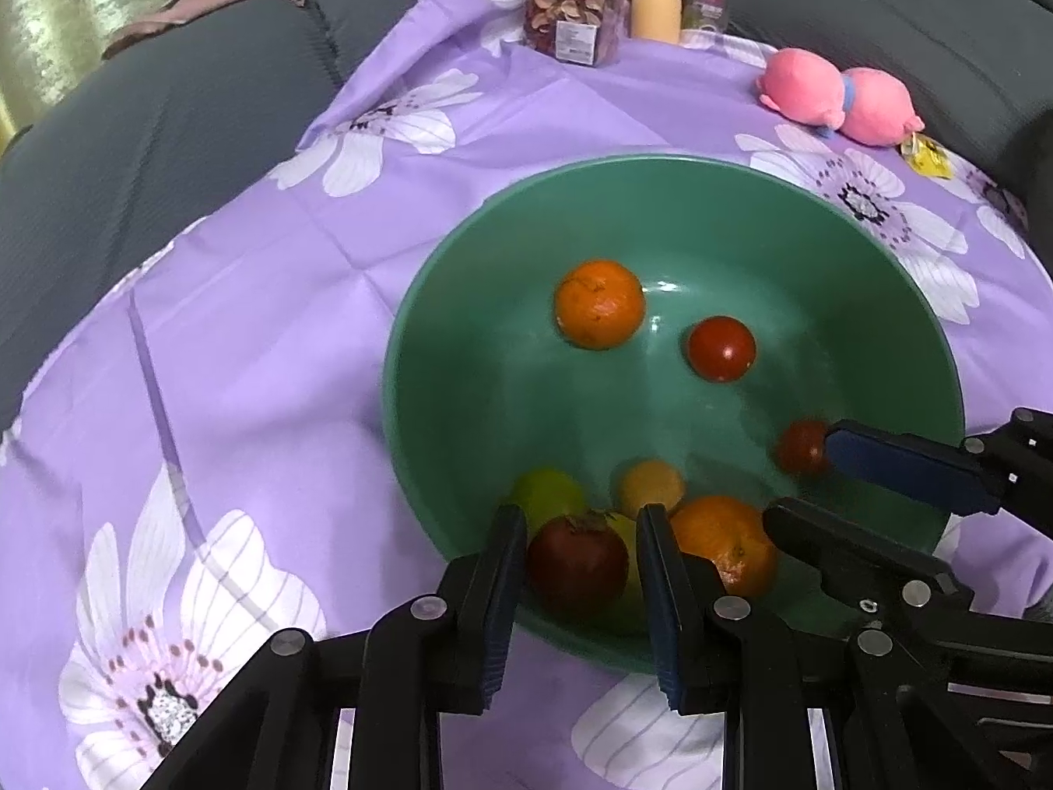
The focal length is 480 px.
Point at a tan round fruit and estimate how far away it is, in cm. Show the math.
Pixel: (652, 480)
Endpoints: (618, 493), (683, 480)
Size in pixels = √((683 - 618)² + (493 - 480)²) = 66 px
Physical size ≈ 2.5 cm
Depth = focal length · physical size / size in pixels = 480 · 2.5 / 66 = 18.2 cm
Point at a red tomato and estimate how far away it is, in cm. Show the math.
Pixel: (721, 350)
Endpoints: (700, 322), (741, 376)
Size in pixels = √((741 - 700)² + (376 - 322)²) = 68 px
Physical size ≈ 3.1 cm
Depth = focal length · physical size / size in pixels = 480 · 3.1 / 68 = 21.9 cm
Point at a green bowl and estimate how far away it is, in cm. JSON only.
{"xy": [488, 396], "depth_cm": 20.5}
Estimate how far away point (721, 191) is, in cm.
20.2
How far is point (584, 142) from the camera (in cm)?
32.2
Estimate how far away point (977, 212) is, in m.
0.37
